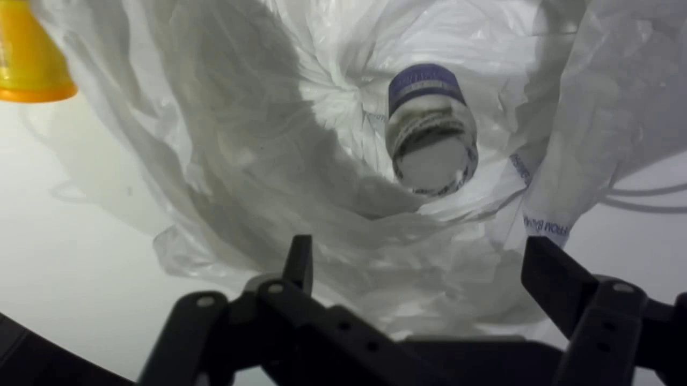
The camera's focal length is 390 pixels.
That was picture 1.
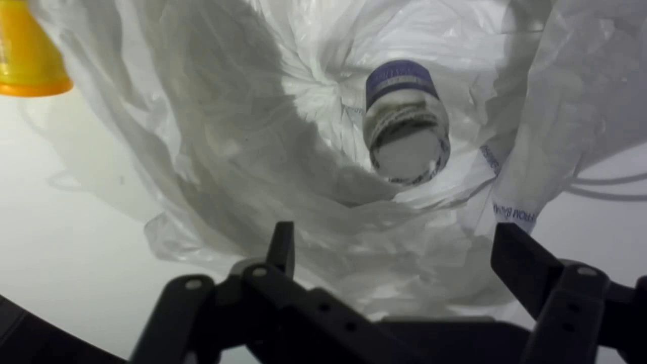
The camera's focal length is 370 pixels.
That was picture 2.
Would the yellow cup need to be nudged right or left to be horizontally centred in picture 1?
Right
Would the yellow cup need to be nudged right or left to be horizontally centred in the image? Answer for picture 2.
Right
